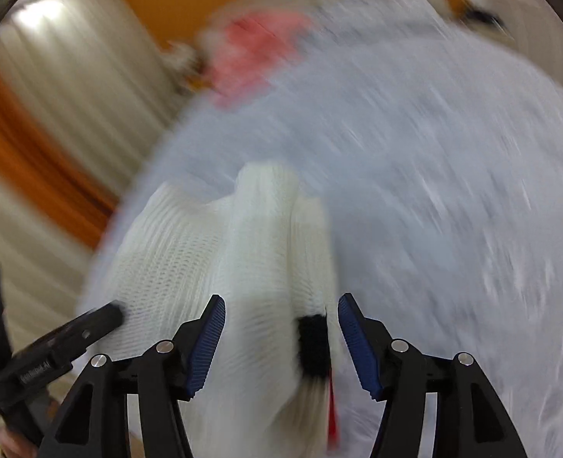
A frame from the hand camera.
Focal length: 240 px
[request] Distance from camera to pixel (265, 158): does it exceed 100 centimetres?
[reply] No.
[request] Pixel (205, 171) or pixel (368, 267), farther from camera?
[reply] Pixel (205, 171).
[request] What's farther from the viewpoint: pixel (390, 132) or pixel (243, 78)?
[reply] Pixel (243, 78).
[request] Which object lies further away from the lens, pixel (442, 257) or pixel (93, 254)?
[reply] Pixel (93, 254).
[request] What's the as-the-crow-flies distance from pixel (93, 254) to pixel (205, 171)? Roughly is fine.
[reply] About 106 centimetres.
